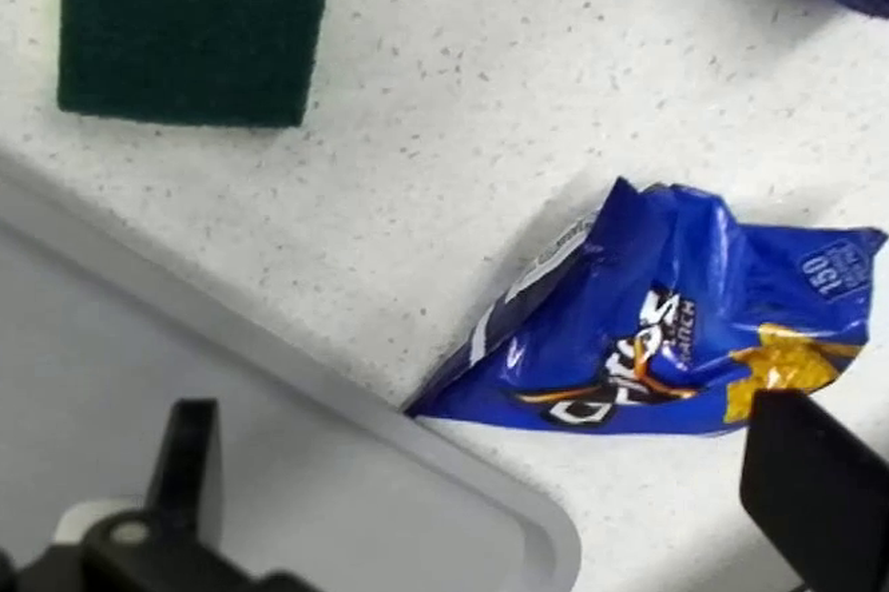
**Measure the width of the blue chip bag from the image.**
It's about 11.5 cm across.

